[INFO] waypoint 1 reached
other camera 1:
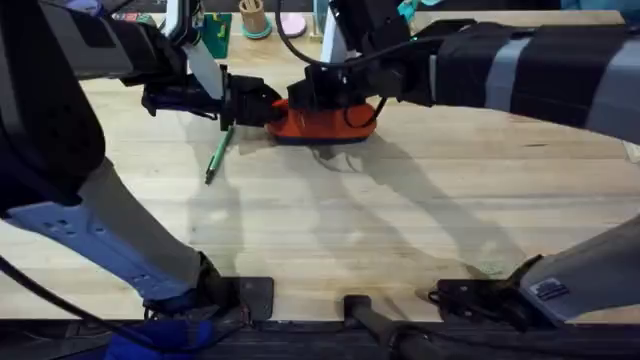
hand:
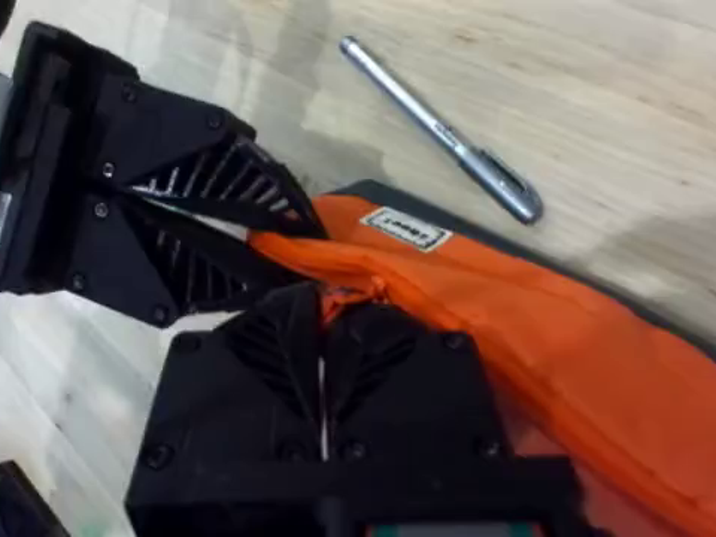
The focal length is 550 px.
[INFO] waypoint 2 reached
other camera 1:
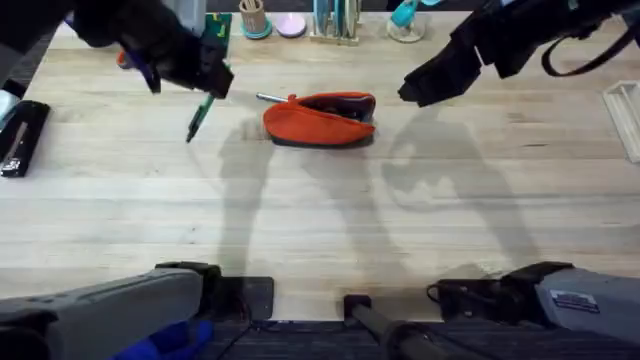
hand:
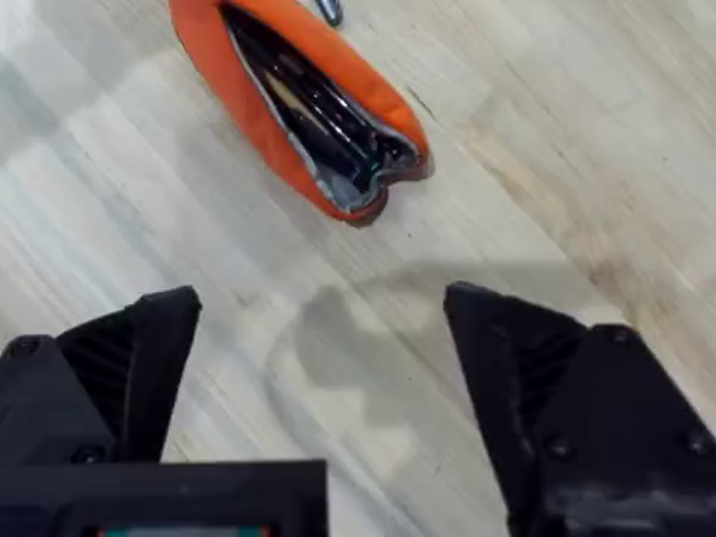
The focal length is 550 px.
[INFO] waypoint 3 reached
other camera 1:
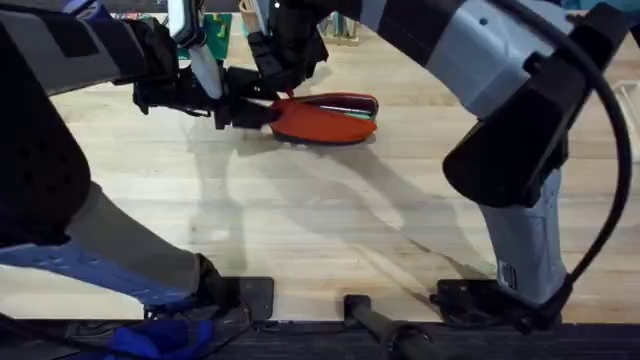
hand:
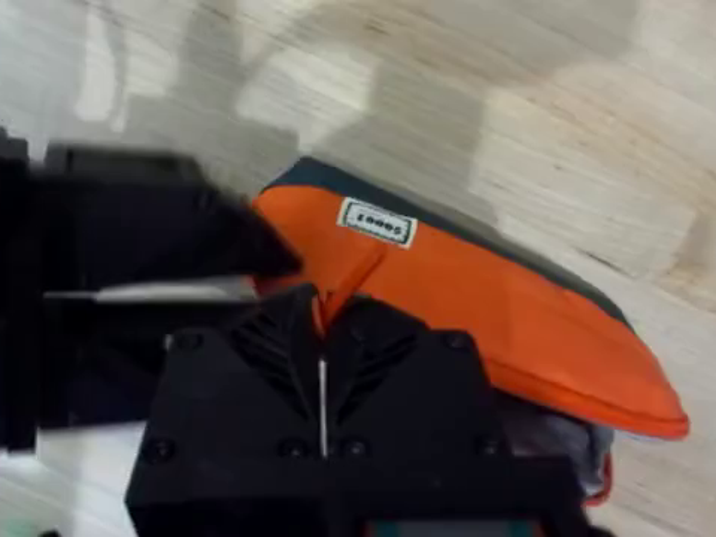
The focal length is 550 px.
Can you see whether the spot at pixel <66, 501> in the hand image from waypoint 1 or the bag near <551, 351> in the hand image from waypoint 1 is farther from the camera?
the spot at pixel <66, 501> in the hand image from waypoint 1
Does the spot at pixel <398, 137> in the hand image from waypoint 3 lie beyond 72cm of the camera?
no
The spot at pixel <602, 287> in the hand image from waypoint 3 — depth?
31.9cm
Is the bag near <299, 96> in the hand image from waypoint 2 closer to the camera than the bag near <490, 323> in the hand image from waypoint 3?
no
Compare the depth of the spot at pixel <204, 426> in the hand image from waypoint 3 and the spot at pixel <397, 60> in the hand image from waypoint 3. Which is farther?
the spot at pixel <397, 60> in the hand image from waypoint 3
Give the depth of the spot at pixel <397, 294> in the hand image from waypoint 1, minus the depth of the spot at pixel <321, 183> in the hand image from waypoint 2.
-15.3cm
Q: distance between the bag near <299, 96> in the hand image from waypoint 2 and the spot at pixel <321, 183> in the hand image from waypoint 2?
8.2cm
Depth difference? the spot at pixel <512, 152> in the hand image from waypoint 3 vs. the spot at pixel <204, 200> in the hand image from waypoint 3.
12.0cm
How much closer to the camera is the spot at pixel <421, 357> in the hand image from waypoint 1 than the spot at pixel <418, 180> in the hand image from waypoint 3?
16.3cm
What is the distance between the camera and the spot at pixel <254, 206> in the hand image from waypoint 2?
43.5cm
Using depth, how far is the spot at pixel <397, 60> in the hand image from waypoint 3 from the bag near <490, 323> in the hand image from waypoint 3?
14.4cm
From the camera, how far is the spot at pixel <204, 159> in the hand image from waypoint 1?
20.4cm
